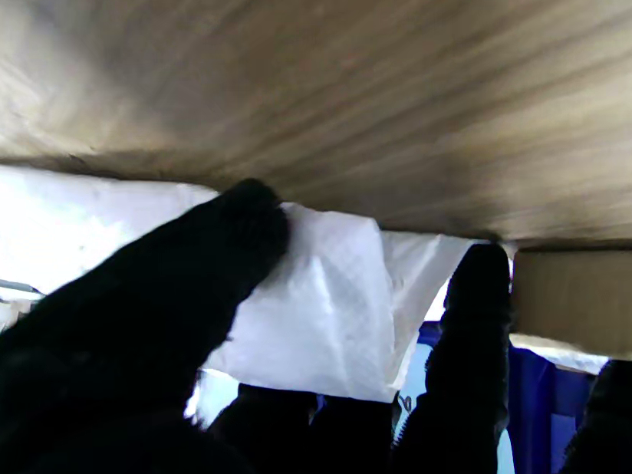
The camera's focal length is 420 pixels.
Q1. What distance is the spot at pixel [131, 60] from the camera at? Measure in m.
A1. About 0.08 m.

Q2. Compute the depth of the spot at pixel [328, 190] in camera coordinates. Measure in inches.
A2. It's roughly 5 in from the lens.

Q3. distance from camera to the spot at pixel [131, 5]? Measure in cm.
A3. The depth is 7 cm.

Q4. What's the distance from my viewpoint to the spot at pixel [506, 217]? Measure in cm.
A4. The spot at pixel [506, 217] sits about 11 cm away.

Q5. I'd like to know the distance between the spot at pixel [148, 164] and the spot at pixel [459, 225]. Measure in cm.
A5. Just about 9 cm.

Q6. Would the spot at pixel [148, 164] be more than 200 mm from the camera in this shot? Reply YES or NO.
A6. NO

